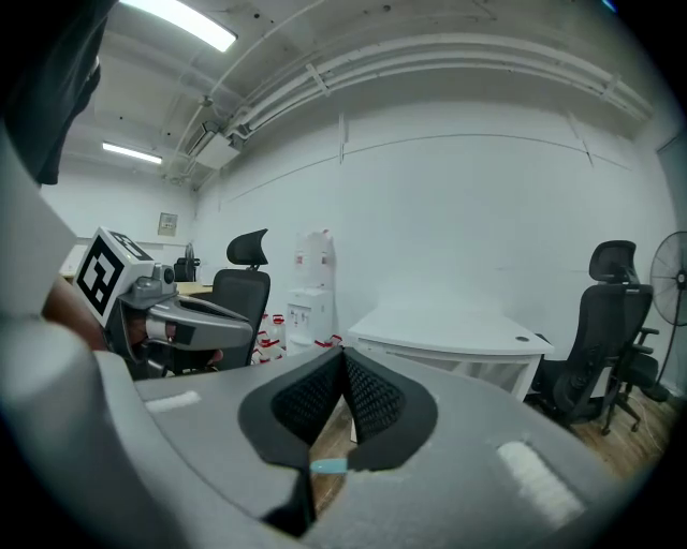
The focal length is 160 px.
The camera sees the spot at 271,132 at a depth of one hundred eighty-five centimetres.
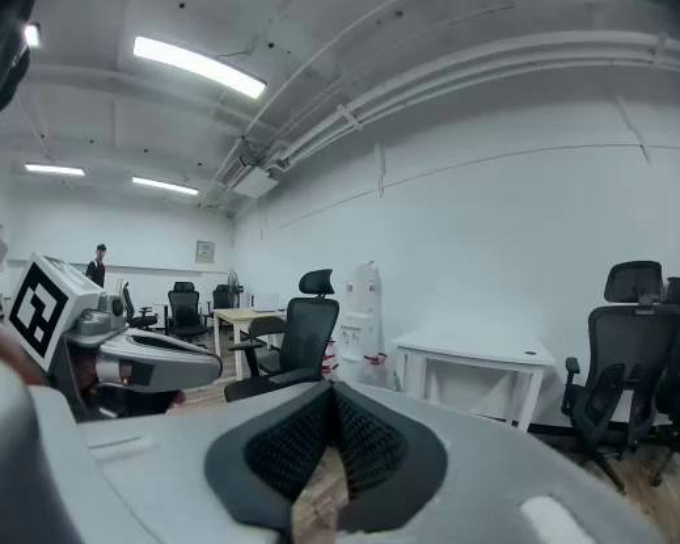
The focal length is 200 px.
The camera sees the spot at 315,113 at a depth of two hundred five centimetres.
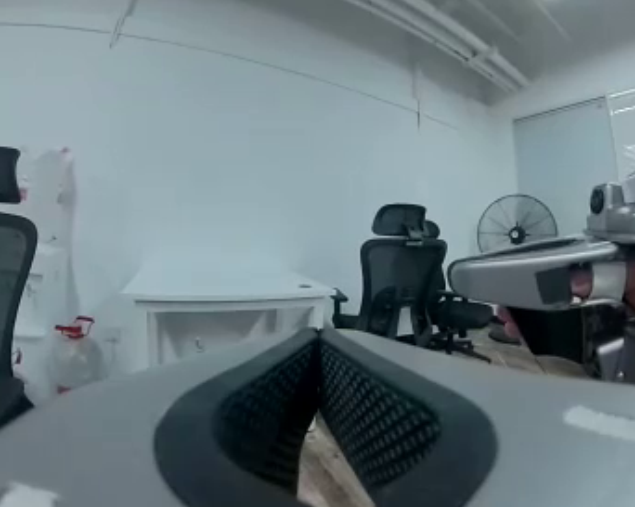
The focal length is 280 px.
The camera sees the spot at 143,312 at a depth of ninety-six centimetres.
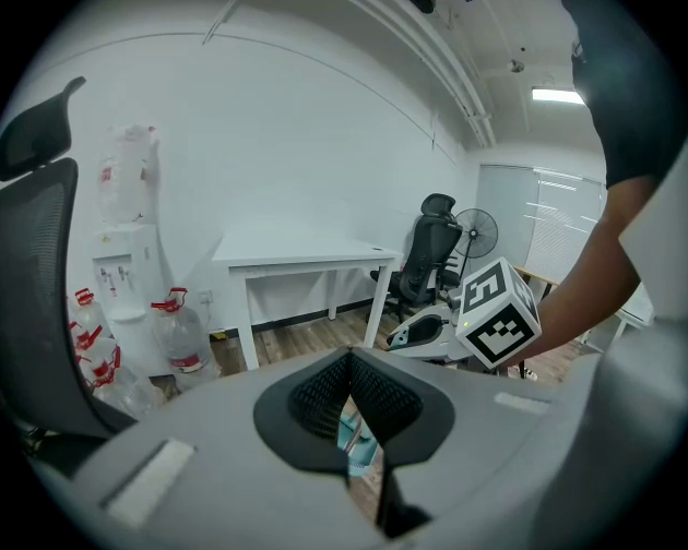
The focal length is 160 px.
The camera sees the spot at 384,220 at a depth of one hundred fifty-one centimetres.
